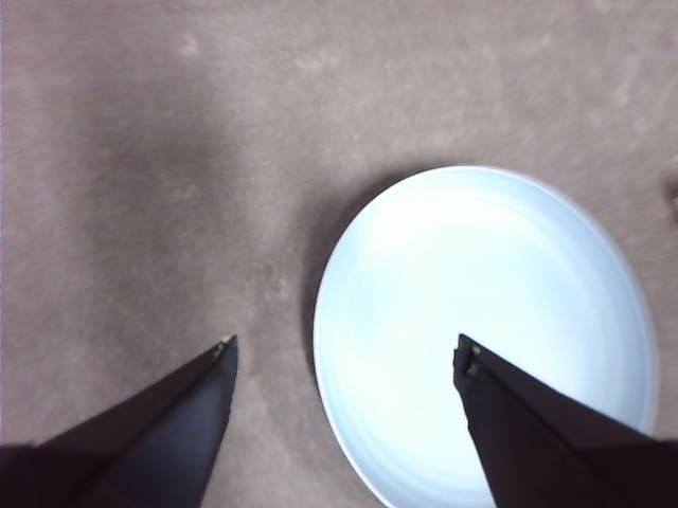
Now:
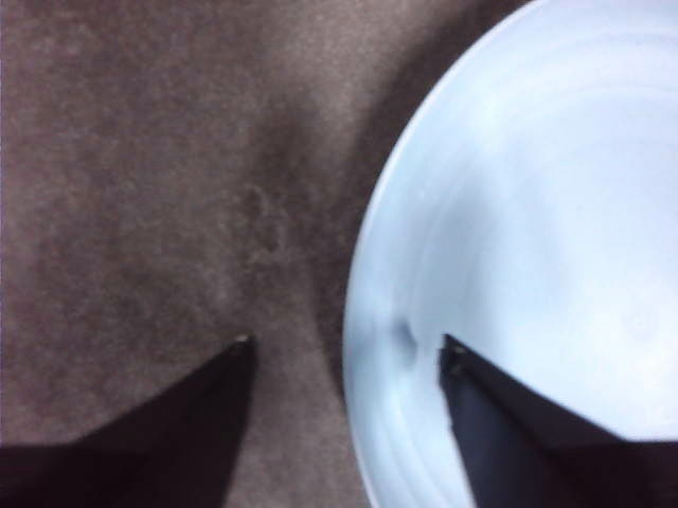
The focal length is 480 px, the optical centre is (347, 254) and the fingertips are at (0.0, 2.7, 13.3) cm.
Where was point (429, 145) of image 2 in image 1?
[356, 241]
